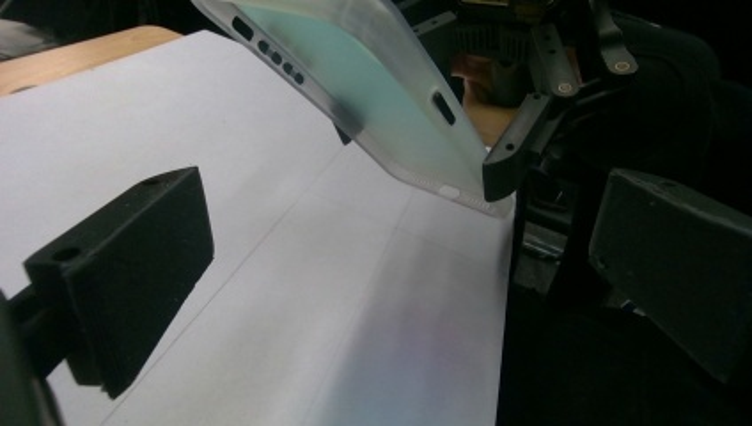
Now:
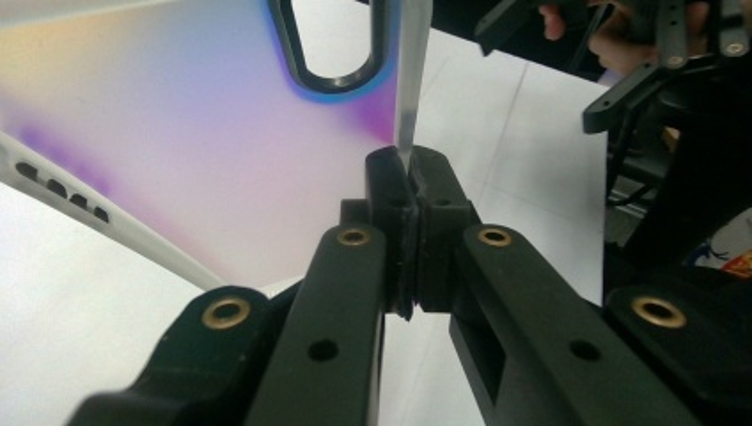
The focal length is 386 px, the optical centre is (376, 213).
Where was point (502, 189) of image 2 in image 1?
[413, 233]
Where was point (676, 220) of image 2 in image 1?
[584, 267]
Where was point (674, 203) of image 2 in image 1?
[580, 249]
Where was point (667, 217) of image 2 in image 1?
[577, 263]
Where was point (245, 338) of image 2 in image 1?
on the gripper
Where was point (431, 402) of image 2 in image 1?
out of view
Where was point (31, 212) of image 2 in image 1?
out of view
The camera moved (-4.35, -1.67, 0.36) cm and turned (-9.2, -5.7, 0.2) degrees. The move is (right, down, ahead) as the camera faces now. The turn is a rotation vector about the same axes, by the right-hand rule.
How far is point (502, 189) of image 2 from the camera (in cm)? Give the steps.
Match in image 1: (413, 233)
Lens distortion: small
With the camera's turn undone = (413, 233) rotated by (9.2, 5.7, -0.2) degrees = (453, 170)
Parallax in x = 453 - 502 = -49 px
Pixels from centre = 453 - 376 = 77 px
Depth = (focal length * move right - pixels from centre * move ahead) / parallax = (386 * (-4.35) - 77 * 0.36) / (-49) = (-1679.1 - 27.72) / (-49) = -1706.82 / (-49) = 34.8 cm
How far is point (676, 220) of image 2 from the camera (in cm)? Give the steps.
Match in image 1: (584, 267)
Lens distortion: small
With the camera's turn undone = (584, 267) rotated by (9.2, 5.7, -0.2) degrees = (634, 205)
Parallax in x = 634 - 676 = -42 px
Pixels from centre = 634 - 376 = 258 px
Depth = (focal length * move right - pixels from centre * move ahead) / parallax = (386 * (-4.35) - 258 * 0.36) / (-42) = (-1679.1 - 92.88) / (-42) = -1771.98 / (-42) = 42.2 cm
